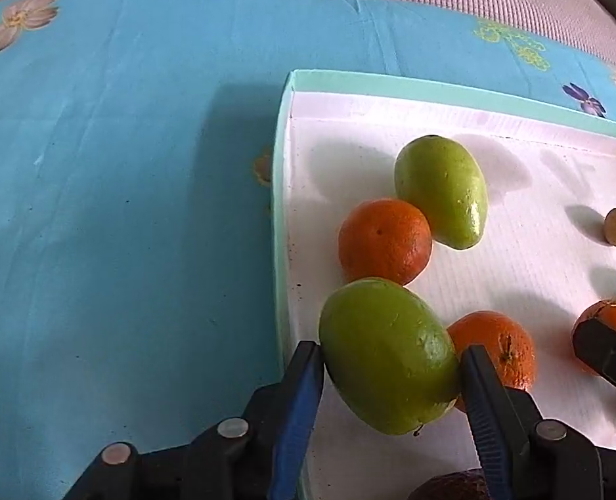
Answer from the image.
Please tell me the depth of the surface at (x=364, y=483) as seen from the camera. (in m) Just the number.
0.125
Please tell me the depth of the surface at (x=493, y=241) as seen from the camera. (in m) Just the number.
0.181
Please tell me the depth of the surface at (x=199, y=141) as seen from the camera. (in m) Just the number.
0.192
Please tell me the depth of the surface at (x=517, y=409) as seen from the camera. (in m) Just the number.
0.076
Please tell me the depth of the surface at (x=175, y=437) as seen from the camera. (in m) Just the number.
0.127
